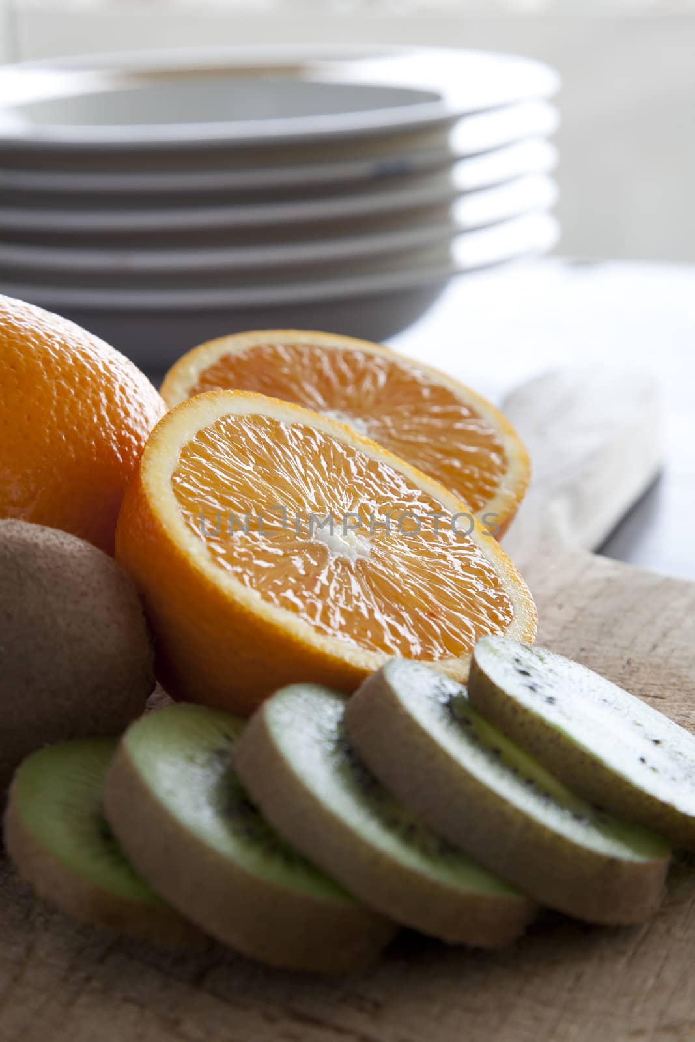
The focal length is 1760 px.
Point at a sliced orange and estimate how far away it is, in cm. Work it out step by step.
Pixel: (295, 563)
Opposite edges: (123, 510), (533, 613)
Apparent size = √((533 − 123)² + (613 − 510)²) = 423 px
True size ≈ 7.2 cm
Distance from the camera = focal length × true size / apparent size = 1760 × 7.2 / 423 = 30.0 cm
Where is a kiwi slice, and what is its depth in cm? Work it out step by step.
Pixel: (501, 800)
Opposite edges: (357, 693), (651, 912)
Apparent size = √((651 − 357)² + (912 − 693)²) = 367 px
True size ≈ 5.4 cm
Distance from the camera = focal length × true size / apparent size = 1760 × 5.4 / 367 = 25.9 cm
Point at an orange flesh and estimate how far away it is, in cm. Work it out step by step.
Pixel: (350, 559)
Opposite edges: (182, 452), (503, 630)
Apparent size = √((503 − 182)² + (630 − 452)²) = 367 px
True size ≈ 6.4 cm
Distance from the camera = focal length × true size / apparent size = 1760 × 6.4 / 367 = 30.7 cm
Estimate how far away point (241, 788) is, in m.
0.264
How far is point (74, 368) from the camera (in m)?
0.308
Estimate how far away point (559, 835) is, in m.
0.254
